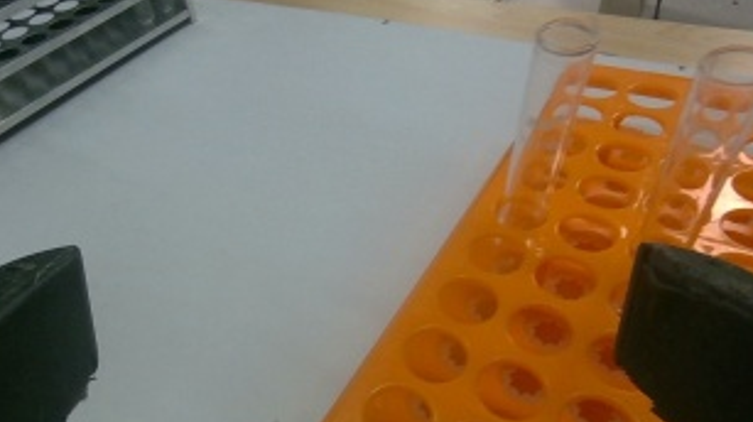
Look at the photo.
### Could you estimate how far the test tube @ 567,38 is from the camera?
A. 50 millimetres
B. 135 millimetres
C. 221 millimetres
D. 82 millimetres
B.

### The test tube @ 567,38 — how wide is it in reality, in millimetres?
14 millimetres

